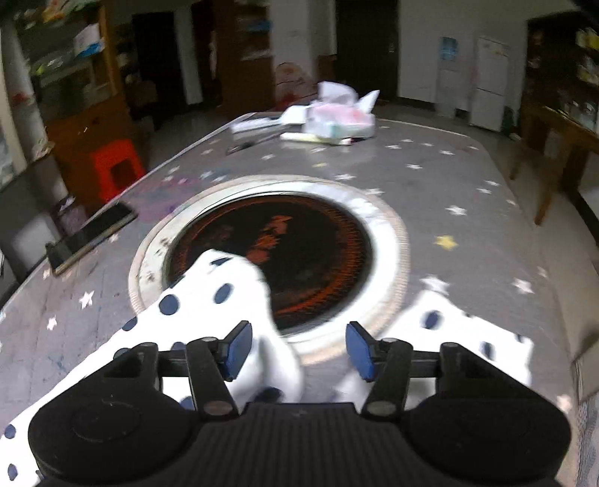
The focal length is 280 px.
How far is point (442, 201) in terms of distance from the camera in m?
0.356

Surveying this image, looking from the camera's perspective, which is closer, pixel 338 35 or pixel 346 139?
pixel 346 139

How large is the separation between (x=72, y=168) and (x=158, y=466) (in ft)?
7.126

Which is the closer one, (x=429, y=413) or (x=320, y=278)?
(x=429, y=413)

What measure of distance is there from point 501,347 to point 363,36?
15.673ft

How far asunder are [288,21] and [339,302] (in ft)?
13.758

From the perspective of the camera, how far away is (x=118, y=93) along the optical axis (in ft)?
5.122

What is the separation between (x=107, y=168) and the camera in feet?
4.622

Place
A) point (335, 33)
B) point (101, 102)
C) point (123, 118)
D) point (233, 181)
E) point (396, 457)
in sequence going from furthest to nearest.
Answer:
point (335, 33)
point (123, 118)
point (101, 102)
point (233, 181)
point (396, 457)

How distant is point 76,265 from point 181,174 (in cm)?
26.1

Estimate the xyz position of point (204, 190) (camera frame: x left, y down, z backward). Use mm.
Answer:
(147, -108, -411)

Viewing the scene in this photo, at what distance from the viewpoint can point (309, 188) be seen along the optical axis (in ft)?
1.299

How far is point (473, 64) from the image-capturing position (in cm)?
266.1

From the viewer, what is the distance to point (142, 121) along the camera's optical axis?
10.504 ft

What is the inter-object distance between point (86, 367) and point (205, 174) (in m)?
0.370

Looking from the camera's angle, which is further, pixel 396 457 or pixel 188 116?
pixel 188 116

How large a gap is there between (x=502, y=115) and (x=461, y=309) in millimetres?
4339

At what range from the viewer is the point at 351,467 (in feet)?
0.130

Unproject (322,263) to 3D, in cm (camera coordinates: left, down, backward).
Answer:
(-2.4, 0.4, -28.2)

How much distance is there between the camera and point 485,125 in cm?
300.7

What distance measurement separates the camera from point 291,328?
0.739 feet

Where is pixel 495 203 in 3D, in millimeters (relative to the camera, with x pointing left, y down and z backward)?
(-310, -88, -354)

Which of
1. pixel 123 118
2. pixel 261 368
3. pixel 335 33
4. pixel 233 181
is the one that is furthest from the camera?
pixel 335 33
